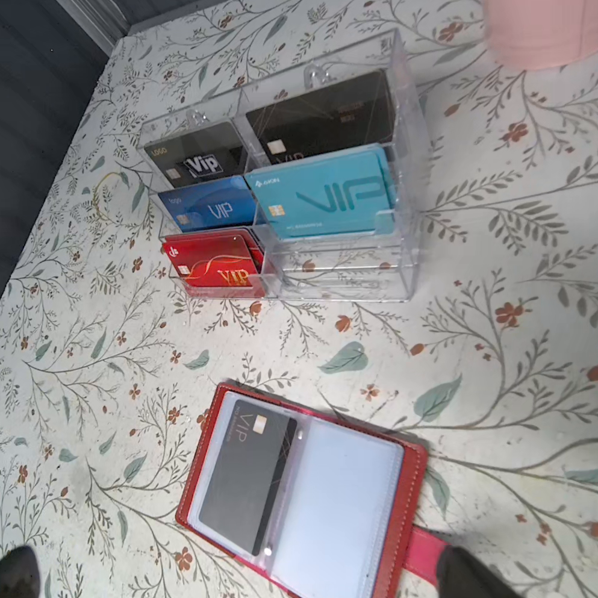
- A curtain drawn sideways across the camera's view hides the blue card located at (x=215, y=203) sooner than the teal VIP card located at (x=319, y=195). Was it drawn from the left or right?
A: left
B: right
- A
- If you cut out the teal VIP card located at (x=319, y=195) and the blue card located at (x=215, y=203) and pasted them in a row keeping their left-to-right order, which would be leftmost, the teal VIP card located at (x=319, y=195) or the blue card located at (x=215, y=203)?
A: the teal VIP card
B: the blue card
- B
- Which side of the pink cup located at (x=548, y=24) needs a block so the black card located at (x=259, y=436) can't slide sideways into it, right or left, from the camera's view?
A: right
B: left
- B
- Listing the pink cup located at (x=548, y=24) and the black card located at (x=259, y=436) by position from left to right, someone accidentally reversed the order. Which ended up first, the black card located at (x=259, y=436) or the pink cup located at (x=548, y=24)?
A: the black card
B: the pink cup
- B
